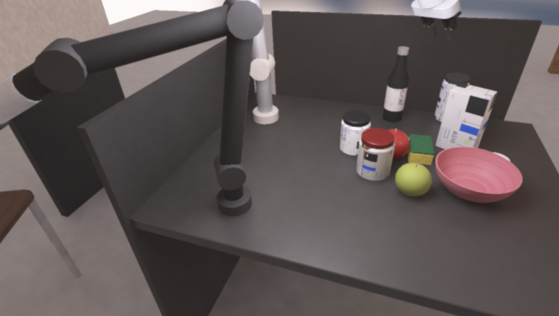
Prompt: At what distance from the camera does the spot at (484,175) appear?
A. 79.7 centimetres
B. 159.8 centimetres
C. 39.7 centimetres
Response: A.

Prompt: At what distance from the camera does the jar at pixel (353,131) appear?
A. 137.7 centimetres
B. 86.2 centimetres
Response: B.

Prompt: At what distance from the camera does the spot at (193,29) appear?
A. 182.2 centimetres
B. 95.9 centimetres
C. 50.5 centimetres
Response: C.

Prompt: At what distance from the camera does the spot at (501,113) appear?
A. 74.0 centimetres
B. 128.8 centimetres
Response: B.

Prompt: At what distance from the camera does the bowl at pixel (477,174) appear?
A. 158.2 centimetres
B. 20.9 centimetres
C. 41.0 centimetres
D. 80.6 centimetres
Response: D.

